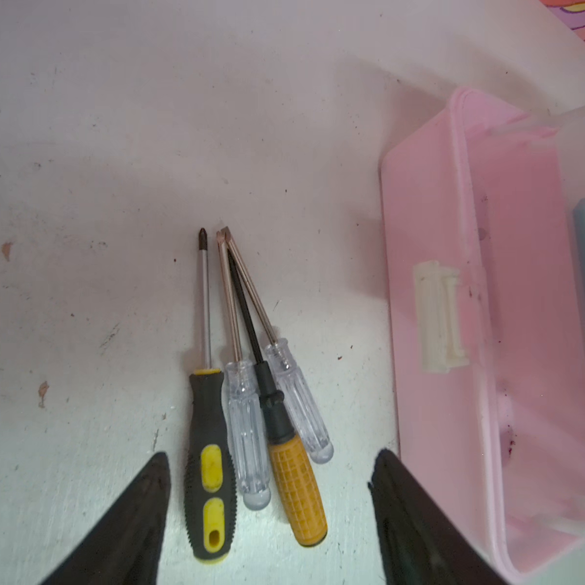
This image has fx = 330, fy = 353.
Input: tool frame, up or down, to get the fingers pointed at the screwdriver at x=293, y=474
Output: down
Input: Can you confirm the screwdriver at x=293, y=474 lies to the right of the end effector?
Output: yes
